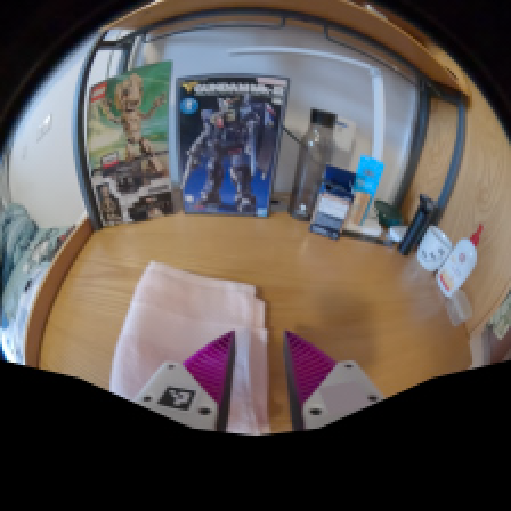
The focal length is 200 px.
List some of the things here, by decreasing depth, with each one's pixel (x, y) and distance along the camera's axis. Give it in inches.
- dark green object: [388, 215]; 18.7 in
- dark blue small box: [334, 201]; 14.2 in
- black cylindrical bottle: [416, 229]; 14.0 in
- light blue package: [368, 172]; 13.4 in
- gray transparent bottle: [318, 140]; 13.3 in
- Gundam model kit box: [229, 126]; 11.6 in
- Gundam model kit box: [128, 112]; 9.7 in
- pink folded cloth: [174, 313]; 9.6 in

